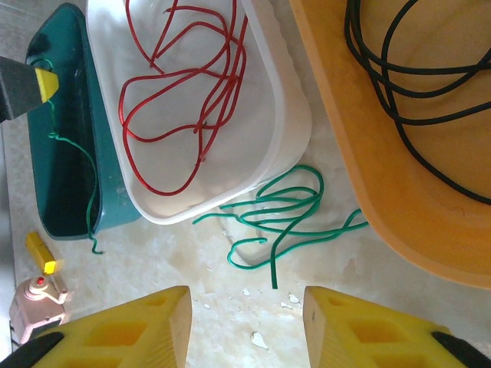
**In this wrist-cam shot, is the white tray at (x=295, y=123) right of the fingers?
1. No 2. Yes**
2

**how far till the fingertips are even with the white tray at (x=295, y=123)
1. 0.108 m 2. 0.180 m**
1

